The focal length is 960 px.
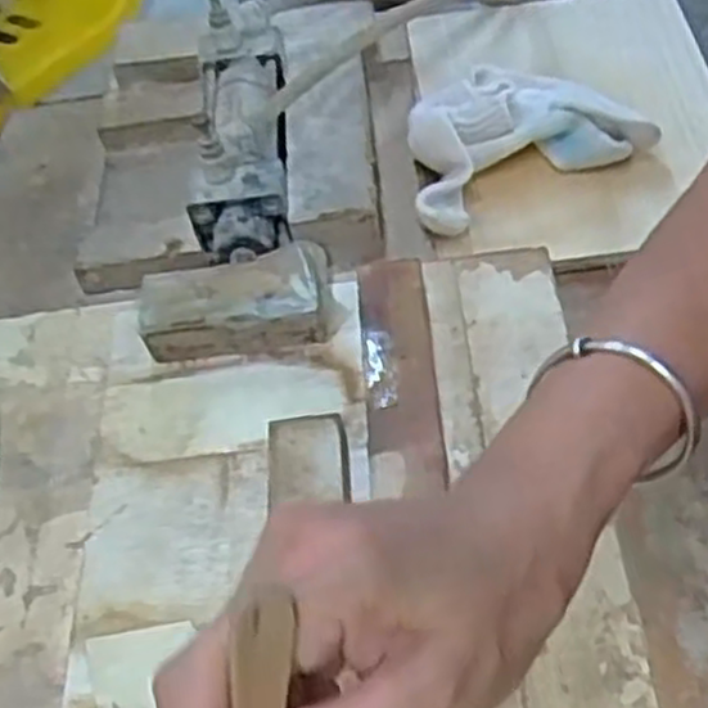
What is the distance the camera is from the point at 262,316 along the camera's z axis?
0.43 meters

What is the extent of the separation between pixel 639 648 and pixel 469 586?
0.14 metres

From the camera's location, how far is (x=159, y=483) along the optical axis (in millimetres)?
402

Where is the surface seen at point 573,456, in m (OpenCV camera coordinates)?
(0.059, 0.028, 0.252)

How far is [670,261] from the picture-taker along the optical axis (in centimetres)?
30.4

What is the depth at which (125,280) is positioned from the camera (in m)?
0.49

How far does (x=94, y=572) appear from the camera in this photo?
0.38 m

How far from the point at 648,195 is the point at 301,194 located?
179 millimetres

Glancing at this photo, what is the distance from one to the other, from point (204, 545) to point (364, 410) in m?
0.09

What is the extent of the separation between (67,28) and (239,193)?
12.01 inches

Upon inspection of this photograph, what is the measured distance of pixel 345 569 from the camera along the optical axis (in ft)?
0.67

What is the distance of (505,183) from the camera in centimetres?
52.2

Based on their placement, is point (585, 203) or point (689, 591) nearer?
point (689, 591)

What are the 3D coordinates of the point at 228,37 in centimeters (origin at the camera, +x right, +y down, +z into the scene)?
(-6.3, -16.4, 54.0)

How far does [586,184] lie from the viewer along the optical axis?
51.4 centimetres

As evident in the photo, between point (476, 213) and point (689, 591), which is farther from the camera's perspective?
point (476, 213)

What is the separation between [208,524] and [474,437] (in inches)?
4.50

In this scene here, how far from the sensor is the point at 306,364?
0.43m

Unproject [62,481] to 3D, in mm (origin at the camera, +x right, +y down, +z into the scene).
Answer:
(-121, 55, 417)

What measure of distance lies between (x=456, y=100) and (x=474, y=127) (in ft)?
0.06
